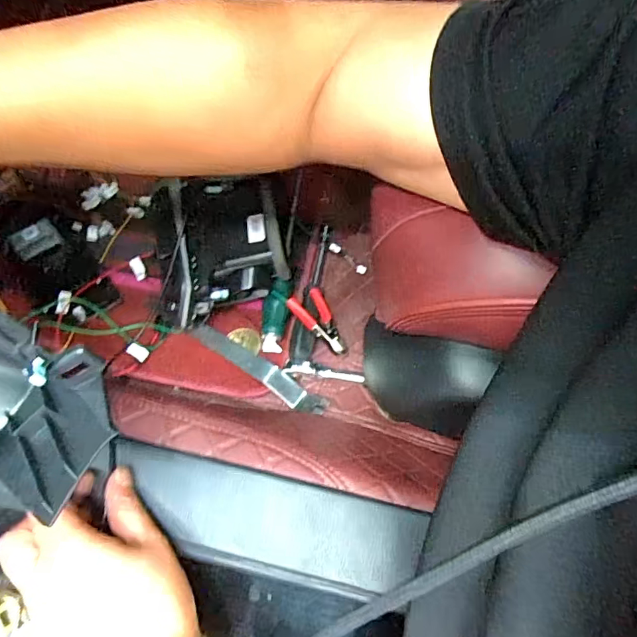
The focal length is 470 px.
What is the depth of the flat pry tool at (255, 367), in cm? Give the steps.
Edge pixels: (198, 326), (302, 401)
Physical span across the line of sight: about 13.1 cm
Span in the image = sqrt((302 - 198)^2 + (401 - 326)^2) = 128 px
Distance = focal length * physical span / span in the image = 470 * 13.1 / 128 = 48.1 cm
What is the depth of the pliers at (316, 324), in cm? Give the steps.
Edge pixels: (311, 288), (341, 354)
Physical span across the line of sight: about 7.5 cm
Span in the image = sqrt((341 - 311)^2 + (354 - 288)^2) = 72 px
Distance = focal length * physical span / span in the image = 470 * 7.5 / 72 = 49.0 cm
